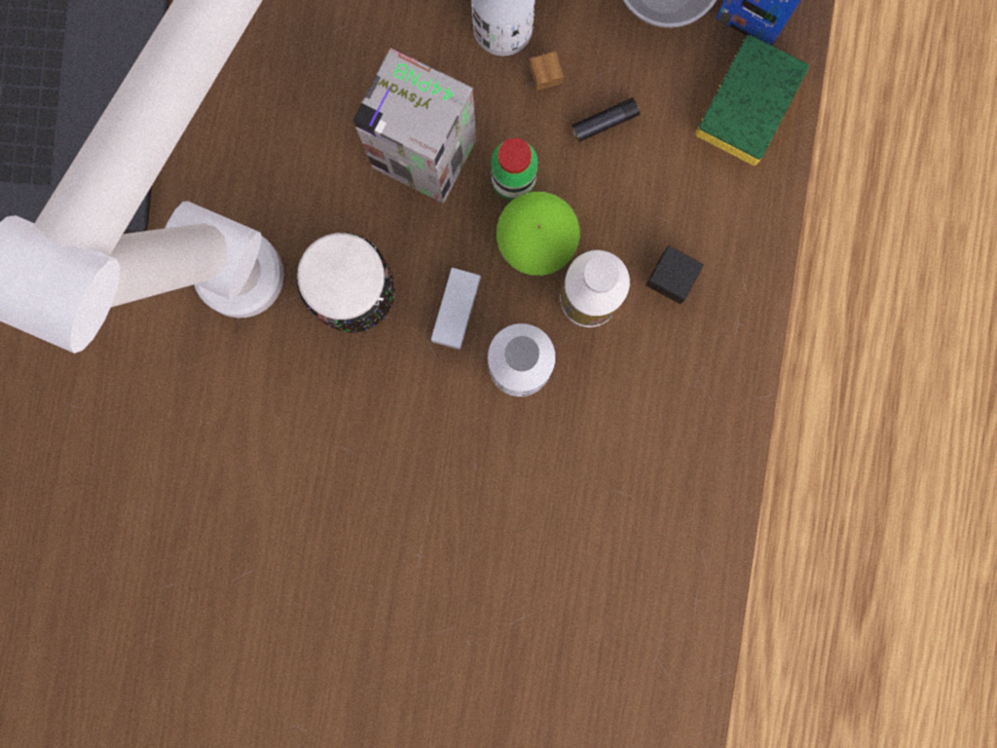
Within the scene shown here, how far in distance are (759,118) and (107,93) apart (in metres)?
0.624

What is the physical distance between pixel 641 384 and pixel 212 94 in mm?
500

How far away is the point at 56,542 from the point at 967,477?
4.913 feet

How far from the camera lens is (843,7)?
243.0cm

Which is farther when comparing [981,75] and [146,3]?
[981,75]

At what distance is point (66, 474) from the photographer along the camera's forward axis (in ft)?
4.717

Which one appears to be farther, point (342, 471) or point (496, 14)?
point (342, 471)

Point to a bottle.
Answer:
[594, 288]

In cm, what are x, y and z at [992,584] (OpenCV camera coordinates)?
(77.7, 33.1, 236.9)

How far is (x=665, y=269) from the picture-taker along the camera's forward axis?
1412 millimetres

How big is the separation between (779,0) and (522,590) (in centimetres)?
59.0

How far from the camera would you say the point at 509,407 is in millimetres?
1442

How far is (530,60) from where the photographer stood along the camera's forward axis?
143.8 cm

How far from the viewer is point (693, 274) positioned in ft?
4.630

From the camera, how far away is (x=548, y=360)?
1334 mm

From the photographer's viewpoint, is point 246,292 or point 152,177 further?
point 246,292

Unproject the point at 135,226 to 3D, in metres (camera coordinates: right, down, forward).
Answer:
(-0.347, -0.141, 1.441)

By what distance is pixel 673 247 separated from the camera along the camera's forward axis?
1.414 metres
